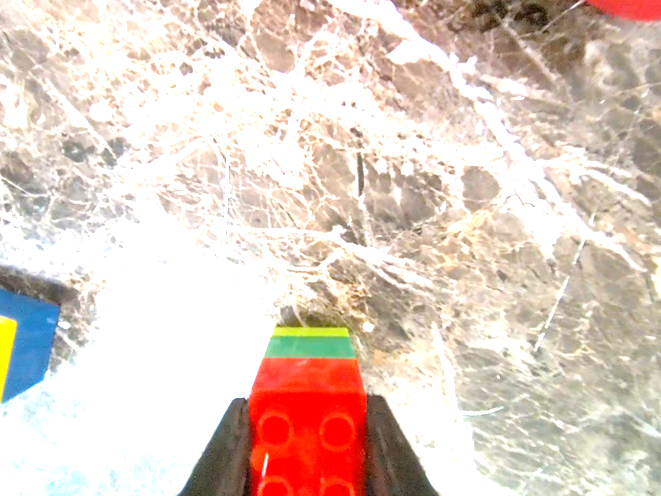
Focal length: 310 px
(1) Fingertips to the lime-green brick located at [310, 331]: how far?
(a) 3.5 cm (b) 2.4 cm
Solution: a
